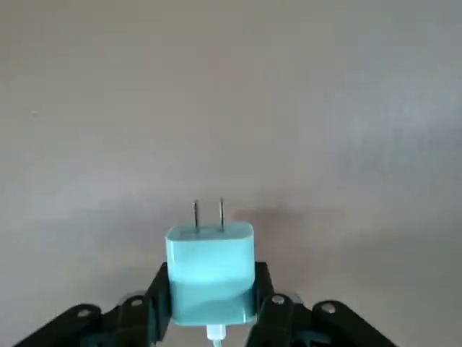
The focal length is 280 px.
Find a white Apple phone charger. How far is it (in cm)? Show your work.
Pixel: (210, 271)
Edge pixels: (168, 274), (254, 271)
Apparent size = sqrt((254 - 168)**2 + (274 - 271)**2) = 86 px
Real size ~ 4.0 cm
Distance = focal length * real size / apparent size = 280 * 4.0 / 86 = 13.0 cm
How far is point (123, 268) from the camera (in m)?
0.208
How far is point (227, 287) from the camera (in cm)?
12.8
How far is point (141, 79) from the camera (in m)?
0.207
